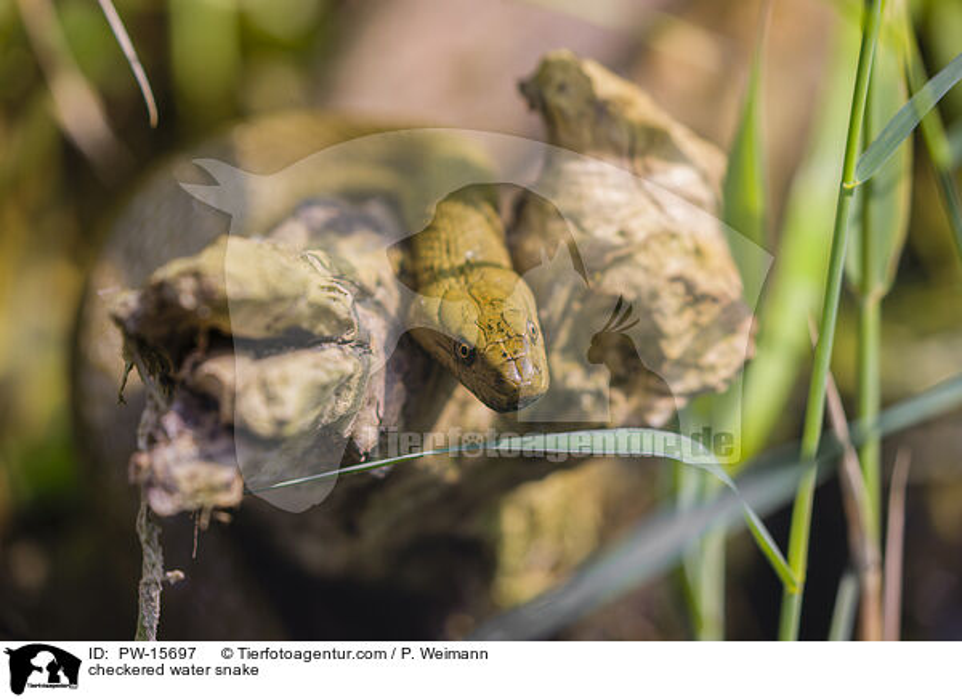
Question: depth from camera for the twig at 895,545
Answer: Around 180mm

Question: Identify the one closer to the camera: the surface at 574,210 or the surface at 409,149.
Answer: The surface at 574,210

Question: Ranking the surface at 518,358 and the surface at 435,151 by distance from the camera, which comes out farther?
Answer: The surface at 435,151

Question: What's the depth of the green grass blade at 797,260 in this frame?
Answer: Around 166mm

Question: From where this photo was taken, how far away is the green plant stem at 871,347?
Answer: Around 156mm

